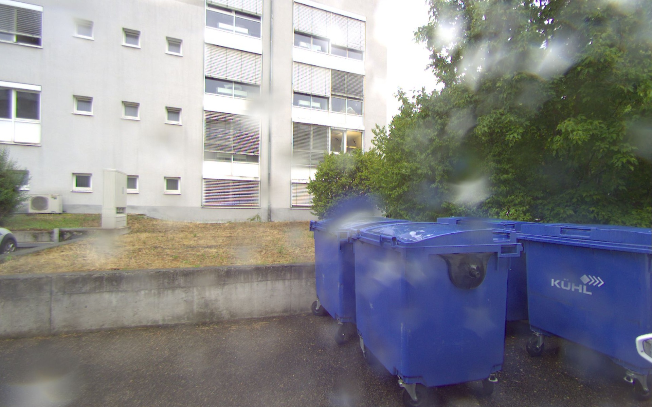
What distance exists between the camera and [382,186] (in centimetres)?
997

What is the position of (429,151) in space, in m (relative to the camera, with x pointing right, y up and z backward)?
(2.62, 1.36, -8.65)

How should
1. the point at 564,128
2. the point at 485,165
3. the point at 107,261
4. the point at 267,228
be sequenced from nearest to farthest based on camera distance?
1. the point at 107,261
2. the point at 564,128
3. the point at 485,165
4. the point at 267,228

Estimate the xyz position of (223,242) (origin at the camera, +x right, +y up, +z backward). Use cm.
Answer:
(-225, -76, -715)

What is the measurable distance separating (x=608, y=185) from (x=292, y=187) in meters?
13.1

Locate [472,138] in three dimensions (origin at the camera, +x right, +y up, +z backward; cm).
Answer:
(403, 182, -935)

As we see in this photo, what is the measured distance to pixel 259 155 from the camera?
16891 millimetres

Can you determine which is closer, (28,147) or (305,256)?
(305,256)

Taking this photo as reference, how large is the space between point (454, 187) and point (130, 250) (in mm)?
6833

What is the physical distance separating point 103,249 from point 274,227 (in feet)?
21.5

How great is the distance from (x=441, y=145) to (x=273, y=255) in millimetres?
5173

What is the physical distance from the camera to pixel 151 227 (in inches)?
403

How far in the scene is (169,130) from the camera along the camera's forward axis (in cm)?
1516

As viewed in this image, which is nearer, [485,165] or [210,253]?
[210,253]

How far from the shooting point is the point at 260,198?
16.9 m

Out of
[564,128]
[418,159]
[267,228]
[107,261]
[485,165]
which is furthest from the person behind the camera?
[267,228]

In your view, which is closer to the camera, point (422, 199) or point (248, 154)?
point (422, 199)

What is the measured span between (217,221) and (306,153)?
6778 mm

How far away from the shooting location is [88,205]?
1391 cm

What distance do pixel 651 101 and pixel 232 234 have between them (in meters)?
8.40

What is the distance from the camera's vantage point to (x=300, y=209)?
17.8 m

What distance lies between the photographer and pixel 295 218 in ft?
47.8

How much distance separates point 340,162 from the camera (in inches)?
545
